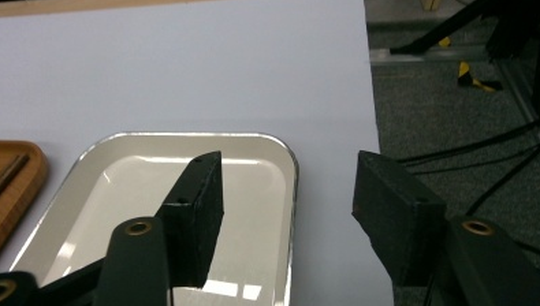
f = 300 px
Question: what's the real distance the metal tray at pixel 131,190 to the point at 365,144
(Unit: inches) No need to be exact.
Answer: About 6 inches, straight-line.

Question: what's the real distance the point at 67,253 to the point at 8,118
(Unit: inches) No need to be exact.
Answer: About 7 inches, straight-line.

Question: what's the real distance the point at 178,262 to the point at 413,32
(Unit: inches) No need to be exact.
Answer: About 57 inches, straight-line.

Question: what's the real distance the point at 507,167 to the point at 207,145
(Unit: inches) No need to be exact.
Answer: About 38 inches, straight-line.

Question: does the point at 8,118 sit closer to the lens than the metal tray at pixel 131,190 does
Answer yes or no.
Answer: No.

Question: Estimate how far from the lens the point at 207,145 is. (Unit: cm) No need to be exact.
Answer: 20 centimetres, roughly.

